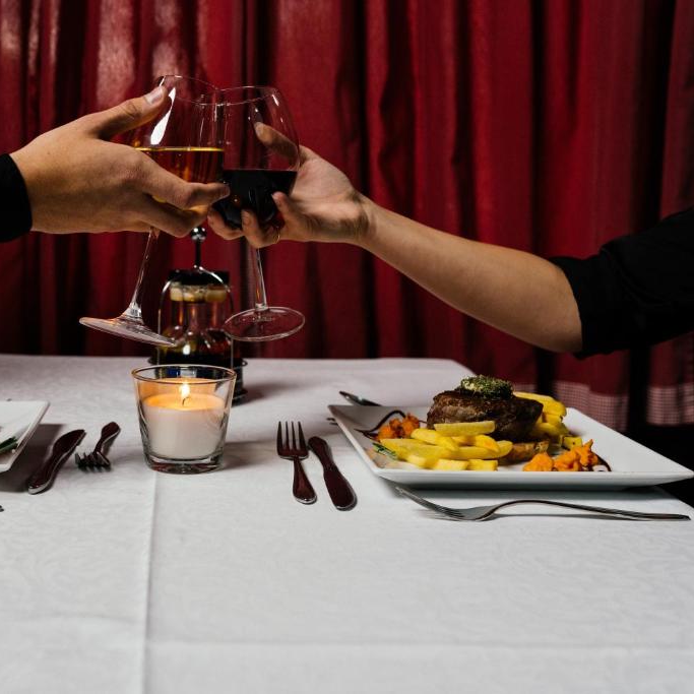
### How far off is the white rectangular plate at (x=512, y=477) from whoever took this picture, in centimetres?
approx. 103.5 centimetres

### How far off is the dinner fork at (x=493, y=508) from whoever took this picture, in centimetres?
approx. 99.4 centimetres

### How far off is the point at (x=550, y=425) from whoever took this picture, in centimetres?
approx. 117.8 centimetres

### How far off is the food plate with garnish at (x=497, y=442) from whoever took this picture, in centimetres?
approx. 110.8 centimetres

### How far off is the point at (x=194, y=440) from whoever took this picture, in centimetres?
approx. 110.7 centimetres

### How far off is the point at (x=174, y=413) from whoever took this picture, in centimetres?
approx. 109.7 centimetres

